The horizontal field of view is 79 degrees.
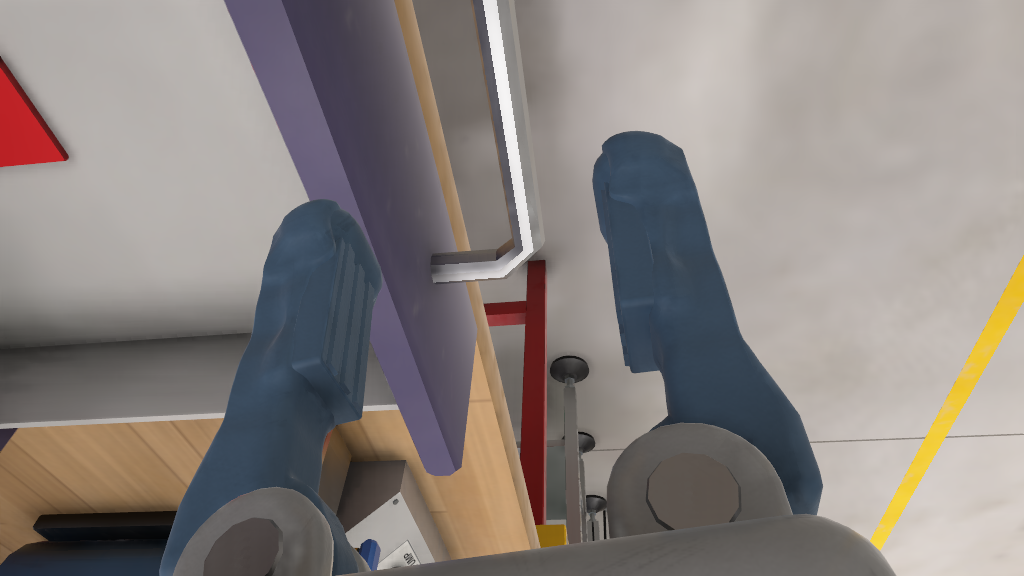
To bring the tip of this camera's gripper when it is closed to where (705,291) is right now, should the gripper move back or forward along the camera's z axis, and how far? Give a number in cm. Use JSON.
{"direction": "back", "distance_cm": 3.7}

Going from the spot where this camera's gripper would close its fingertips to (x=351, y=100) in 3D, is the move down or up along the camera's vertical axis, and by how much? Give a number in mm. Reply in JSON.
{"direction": "up", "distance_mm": 36}

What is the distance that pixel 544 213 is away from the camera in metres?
1.462

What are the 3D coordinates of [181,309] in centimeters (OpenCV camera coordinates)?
(-16.4, 1.1, 31.1)

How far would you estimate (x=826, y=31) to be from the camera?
115.4 cm

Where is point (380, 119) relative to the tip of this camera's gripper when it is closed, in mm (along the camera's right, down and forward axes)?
(-34, -37, 67)

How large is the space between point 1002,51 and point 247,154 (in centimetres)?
142.4

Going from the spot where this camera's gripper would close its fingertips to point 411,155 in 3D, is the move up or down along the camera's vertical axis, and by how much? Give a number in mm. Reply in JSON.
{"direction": "up", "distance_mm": 33}

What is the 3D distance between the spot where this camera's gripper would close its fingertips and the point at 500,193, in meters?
1.323

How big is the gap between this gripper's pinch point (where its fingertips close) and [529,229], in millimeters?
99

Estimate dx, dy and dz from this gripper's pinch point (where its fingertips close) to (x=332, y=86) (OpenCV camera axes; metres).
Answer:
(-0.038, -0.036, 0.032)

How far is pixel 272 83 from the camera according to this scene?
147 millimetres

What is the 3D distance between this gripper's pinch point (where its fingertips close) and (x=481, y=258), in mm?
113

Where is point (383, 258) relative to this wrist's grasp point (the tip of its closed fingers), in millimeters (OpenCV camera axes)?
(-32, 5, 63)

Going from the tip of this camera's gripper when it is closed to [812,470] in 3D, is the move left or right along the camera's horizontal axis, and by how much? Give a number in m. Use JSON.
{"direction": "right", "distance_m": 0.038}

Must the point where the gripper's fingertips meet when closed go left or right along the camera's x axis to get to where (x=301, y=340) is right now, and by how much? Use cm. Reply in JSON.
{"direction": "left", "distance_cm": 2.6}

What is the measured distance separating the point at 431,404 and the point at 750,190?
1319 mm

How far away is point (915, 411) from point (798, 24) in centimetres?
134.4

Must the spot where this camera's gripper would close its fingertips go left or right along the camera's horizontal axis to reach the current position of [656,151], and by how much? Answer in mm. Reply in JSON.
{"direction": "right", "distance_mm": 30}

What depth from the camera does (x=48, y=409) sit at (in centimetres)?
29.9
